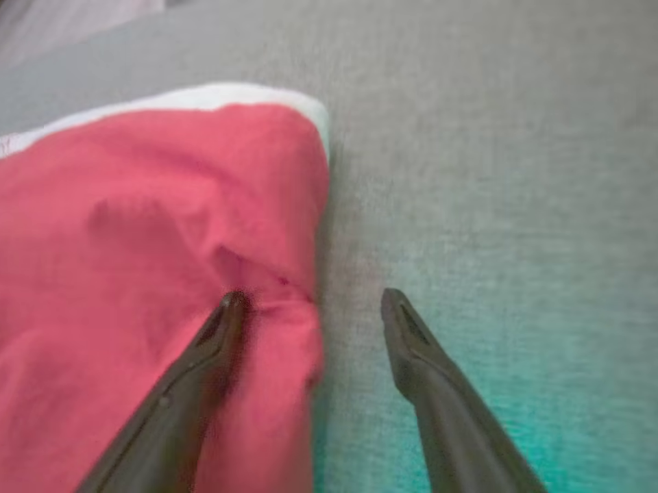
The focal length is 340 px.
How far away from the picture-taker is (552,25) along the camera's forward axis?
140 millimetres

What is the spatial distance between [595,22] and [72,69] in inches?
12.71

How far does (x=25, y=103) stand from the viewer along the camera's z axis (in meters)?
0.250

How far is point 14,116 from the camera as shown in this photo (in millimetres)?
244

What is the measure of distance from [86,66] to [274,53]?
0.169 metres

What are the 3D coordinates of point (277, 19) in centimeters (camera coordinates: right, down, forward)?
(-2.8, -12.6, 19.3)

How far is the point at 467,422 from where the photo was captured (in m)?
0.062

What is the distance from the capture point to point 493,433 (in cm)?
6.0

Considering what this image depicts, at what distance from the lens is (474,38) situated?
14.7cm

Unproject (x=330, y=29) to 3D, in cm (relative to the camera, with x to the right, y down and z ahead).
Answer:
(0.0, -10.7, 17.4)

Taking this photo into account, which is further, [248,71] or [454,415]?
[248,71]

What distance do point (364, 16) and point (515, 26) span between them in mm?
68

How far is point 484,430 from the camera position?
60mm

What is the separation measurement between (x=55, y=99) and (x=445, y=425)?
31.0 centimetres

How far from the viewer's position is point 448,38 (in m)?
0.150
